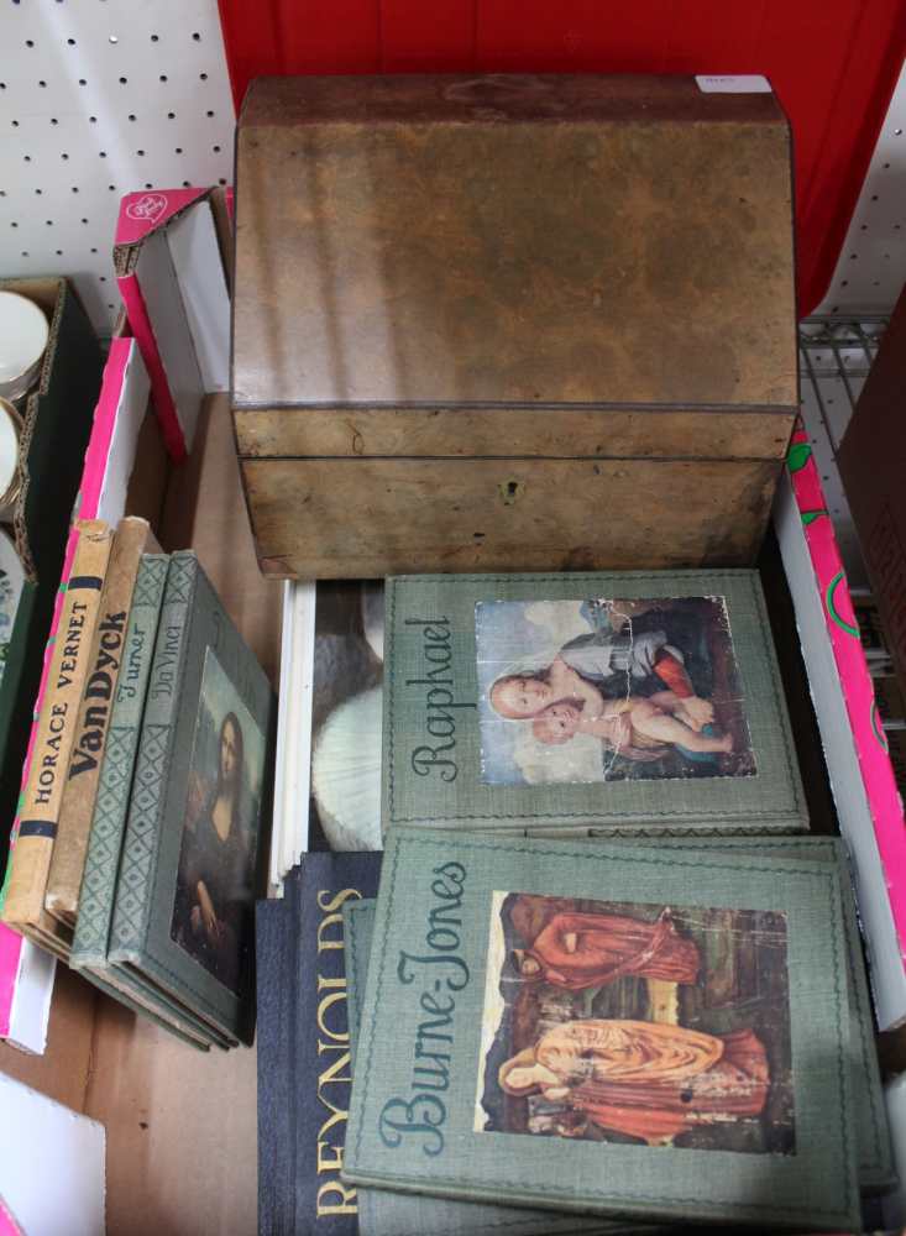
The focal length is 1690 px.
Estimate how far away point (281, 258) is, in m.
0.779
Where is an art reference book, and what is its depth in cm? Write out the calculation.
Pixel: (586, 705)
Endpoints: (386, 690), (786, 719)
Size in the image = sqrt((786 - 386)^2 + (719 - 690)^2) = 401 px
Actual size ≈ 19.2 cm
Depth = focal length * actual size / size in the image = 1690 * 19.2 / 401 = 80.9 cm
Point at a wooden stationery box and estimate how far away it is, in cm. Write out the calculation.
Pixel: (509, 321)
Endpoints: (237, 331), (791, 312)
Size in the image = sqrt((791 - 237)^2 + (331 - 312)^2) = 554 px
Actual size ≈ 25.7 cm
Depth = focal length * actual size / size in the image = 1690 * 25.7 / 554 = 78.4 cm
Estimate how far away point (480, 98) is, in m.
0.809
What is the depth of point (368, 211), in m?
0.784
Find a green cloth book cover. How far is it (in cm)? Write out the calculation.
Pixel: (859, 1015)
Endpoints: (351, 1026), (870, 1007)
Size in the image = sqrt((870 - 351)^2 + (1026 - 1007)^2) = 519 px
Actual size ≈ 22.3 cm
Depth = focal length * actual size / size in the image = 1690 * 22.3 / 519 = 72.6 cm
